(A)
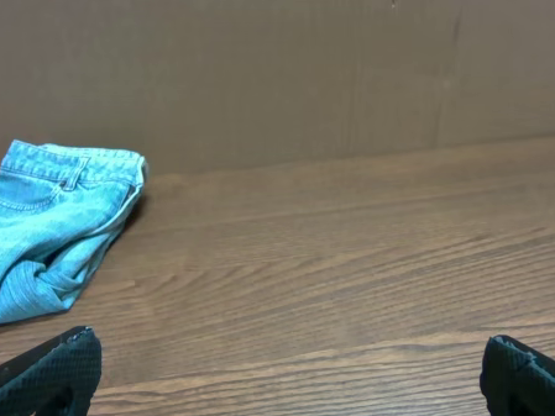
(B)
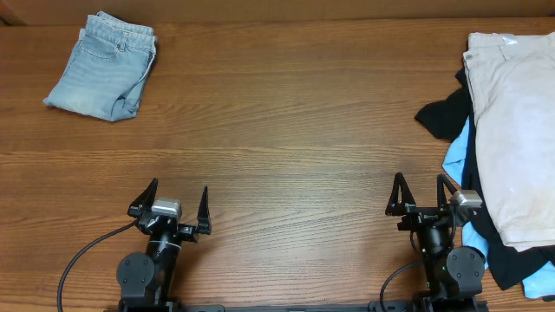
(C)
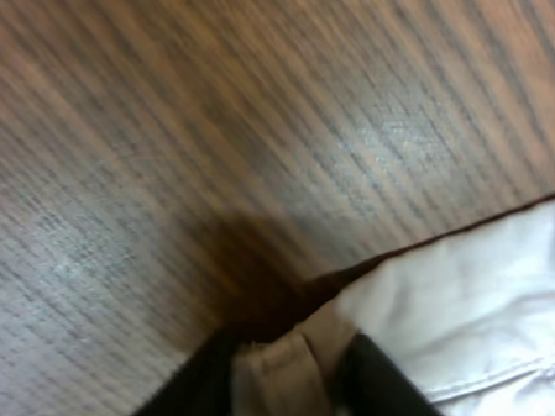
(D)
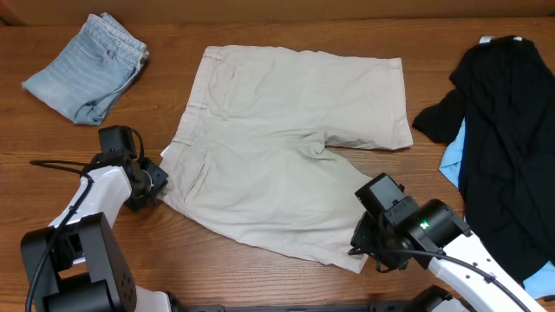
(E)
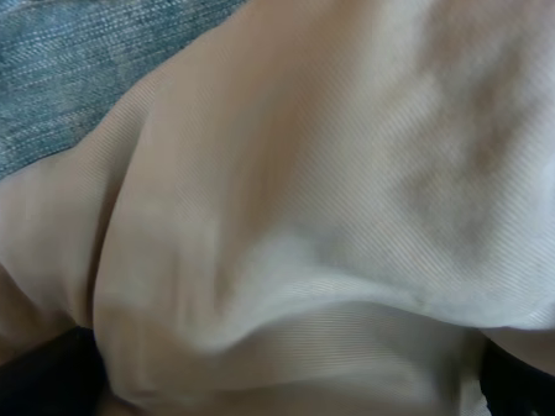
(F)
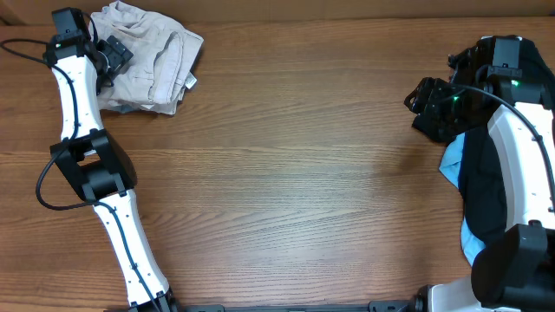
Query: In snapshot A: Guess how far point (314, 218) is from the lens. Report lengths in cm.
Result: 47.6 centimetres
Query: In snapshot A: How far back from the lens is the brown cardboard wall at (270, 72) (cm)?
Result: 54.7 centimetres
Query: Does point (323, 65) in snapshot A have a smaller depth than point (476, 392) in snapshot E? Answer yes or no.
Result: No
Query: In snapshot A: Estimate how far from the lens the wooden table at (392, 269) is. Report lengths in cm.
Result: 38.4 centimetres
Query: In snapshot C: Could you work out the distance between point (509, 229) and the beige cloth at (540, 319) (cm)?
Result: 2.5 centimetres
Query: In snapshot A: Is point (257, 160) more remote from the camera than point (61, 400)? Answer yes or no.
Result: Yes
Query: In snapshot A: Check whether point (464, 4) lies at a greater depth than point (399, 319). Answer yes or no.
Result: Yes
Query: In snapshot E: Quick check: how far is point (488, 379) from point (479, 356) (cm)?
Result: 0.6 centimetres
